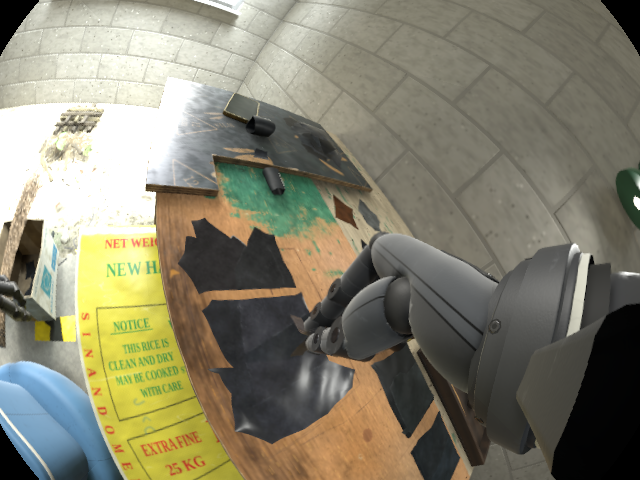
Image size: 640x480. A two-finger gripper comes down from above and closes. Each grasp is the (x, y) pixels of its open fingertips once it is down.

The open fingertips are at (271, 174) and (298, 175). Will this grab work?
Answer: No

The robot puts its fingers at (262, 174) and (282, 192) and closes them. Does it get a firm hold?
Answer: No

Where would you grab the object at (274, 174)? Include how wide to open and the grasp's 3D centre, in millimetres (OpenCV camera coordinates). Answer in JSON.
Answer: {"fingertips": [[254, 182], [287, 182]], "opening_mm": 71, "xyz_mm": [-78, -94, 348]}

